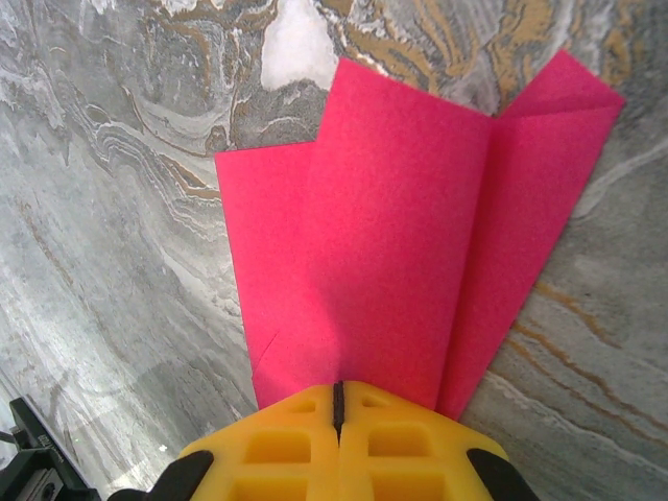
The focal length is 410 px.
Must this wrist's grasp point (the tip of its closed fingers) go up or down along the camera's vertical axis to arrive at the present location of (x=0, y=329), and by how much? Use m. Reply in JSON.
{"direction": "down", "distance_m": 0.037}

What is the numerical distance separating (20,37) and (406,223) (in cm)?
18.1

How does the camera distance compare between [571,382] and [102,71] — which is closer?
[571,382]

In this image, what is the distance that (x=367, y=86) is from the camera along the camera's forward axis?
6.8 centimetres

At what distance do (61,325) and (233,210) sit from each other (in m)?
0.202

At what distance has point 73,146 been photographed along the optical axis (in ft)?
0.512

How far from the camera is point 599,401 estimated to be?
60mm

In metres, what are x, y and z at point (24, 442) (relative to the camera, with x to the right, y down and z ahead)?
(-0.299, 0.184, 0.388)

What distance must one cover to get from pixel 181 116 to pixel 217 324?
60 millimetres

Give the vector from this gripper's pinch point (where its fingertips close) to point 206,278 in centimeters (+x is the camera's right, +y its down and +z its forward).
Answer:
(-3.9, -2.7, 2.8)

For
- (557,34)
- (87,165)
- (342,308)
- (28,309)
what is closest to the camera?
(557,34)

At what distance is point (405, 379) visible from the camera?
0.264 feet

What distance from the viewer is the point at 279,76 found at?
3.22 inches

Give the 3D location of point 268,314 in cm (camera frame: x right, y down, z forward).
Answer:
(-1.7, 1.6, 10.4)

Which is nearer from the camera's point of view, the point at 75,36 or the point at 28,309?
the point at 75,36

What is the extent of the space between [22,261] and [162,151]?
0.675 feet

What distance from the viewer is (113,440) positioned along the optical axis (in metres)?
0.236

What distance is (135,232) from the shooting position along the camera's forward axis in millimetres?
142

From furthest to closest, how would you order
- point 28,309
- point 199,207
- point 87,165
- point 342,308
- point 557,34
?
point 28,309, point 87,165, point 199,207, point 342,308, point 557,34

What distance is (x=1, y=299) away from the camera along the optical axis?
1.097 ft

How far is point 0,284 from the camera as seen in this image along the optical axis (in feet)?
1.040

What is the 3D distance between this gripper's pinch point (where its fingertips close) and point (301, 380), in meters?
0.013

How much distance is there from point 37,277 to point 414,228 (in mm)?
262

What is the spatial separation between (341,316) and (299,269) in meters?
0.015

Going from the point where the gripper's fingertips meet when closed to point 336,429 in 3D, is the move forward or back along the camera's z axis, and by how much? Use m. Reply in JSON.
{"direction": "back", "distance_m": 0.023}

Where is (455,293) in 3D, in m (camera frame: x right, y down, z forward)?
(0.020, 0.007, 0.068)

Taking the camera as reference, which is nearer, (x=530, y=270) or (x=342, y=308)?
(x=530, y=270)
